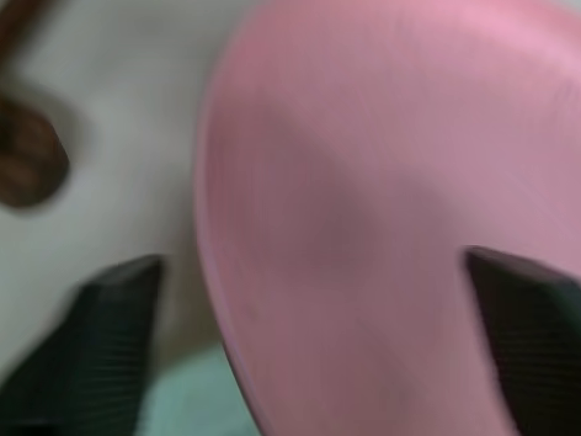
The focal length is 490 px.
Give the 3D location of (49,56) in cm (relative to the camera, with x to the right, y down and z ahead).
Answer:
(-7.2, -4.9, 14.2)

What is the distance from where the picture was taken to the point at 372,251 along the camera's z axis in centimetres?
13.5

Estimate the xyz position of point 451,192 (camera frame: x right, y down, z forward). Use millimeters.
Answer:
(52, -8, 159)

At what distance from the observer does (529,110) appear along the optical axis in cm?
18.5

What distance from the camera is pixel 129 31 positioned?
15.0cm

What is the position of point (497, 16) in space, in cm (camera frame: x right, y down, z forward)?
(7.6, -7.4, 18.1)

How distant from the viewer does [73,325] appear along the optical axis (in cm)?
6.7

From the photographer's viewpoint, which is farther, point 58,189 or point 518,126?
point 518,126

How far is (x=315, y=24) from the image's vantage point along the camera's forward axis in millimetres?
152

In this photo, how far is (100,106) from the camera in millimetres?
141

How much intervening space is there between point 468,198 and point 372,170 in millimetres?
36

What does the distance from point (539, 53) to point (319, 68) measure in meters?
0.094

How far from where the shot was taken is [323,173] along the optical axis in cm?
14.2

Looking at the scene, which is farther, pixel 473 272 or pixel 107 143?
pixel 107 143

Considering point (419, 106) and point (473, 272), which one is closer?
point (473, 272)

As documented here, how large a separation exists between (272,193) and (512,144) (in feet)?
0.327

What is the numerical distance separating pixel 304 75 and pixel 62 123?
73mm

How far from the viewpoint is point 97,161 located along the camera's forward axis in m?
0.137

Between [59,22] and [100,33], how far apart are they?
12 mm

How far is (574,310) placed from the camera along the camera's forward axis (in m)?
0.073
